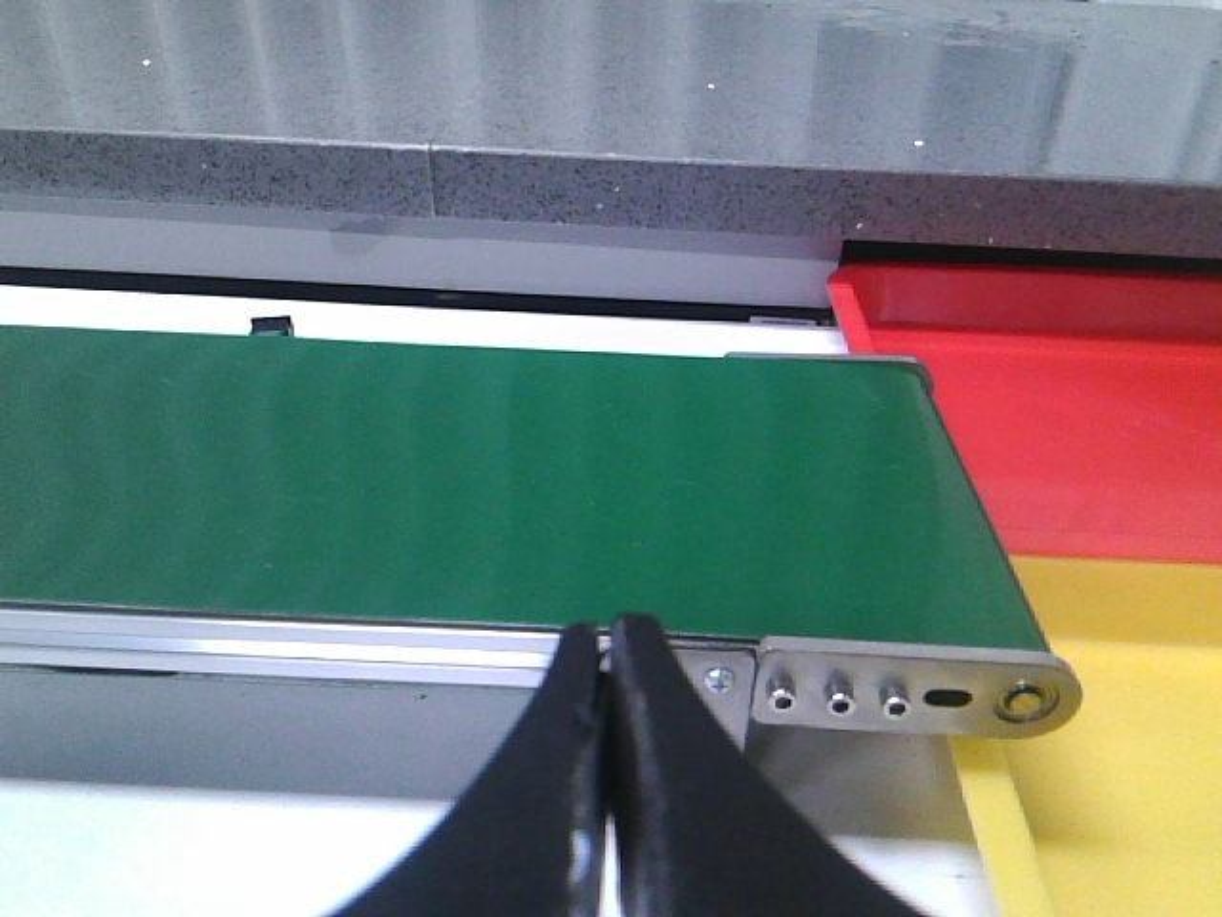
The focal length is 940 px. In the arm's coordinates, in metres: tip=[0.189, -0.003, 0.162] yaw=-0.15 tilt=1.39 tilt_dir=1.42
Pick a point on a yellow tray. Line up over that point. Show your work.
Yellow tray: at (1096, 816)
Where the gripper would land: below the image
Gap right in the image: about 0.137 m
Gap up in the image: about 0.097 m
Image right, in the arm's axes = (cos(yaw), sin(yaw)) = (cos(-0.15), sin(-0.15)) = (0.989, -0.149)
Image up, in the arm's axes = (-sin(yaw), cos(yaw)) = (0.149, 0.989)
Move = gap right * image right + gap up * image up = 0.137 * (0.989, -0.149) + 0.097 * (0.149, 0.989) = (0.150, 0.076) m
New position = tip + move = (0.189, -0.003) + (0.150, 0.076) = (0.339, 0.073) m
Distance to move = sqrt(0.150^2 + 0.076^2) = 0.168 m
Lined up to begin with (within 0.02 m)? 0.168 >= 0.02, so no
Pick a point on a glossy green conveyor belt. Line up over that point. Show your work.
Glossy green conveyor belt: at (243, 476)
Where the gripper would land: below the image
Gap right in the image: about -0.117 m
Gap up in the image: about 0.162 m
Image right, in the arm's axes = (cos(yaw), sin(yaw)) = (cos(-0.15), sin(-0.15)) = (0.989, -0.149)
Image up, in the arm's axes = (-sin(yaw), cos(yaw)) = (0.149, 0.989)
Move = gap right * image right + gap up * image up = -0.117 * (0.989, -0.149) + 0.162 * (0.149, 0.989) = (-0.092, 0.178) m
New position = tip + move = (0.189, -0.003) + (-0.092, 0.178) = (0.097, 0.175) m
Distance to move = sqrt((-0.092)^2 + 0.178^2) = 0.200 m
Lined up to begin with (within 0.02 m)? 0.200 >= 0.02, so no
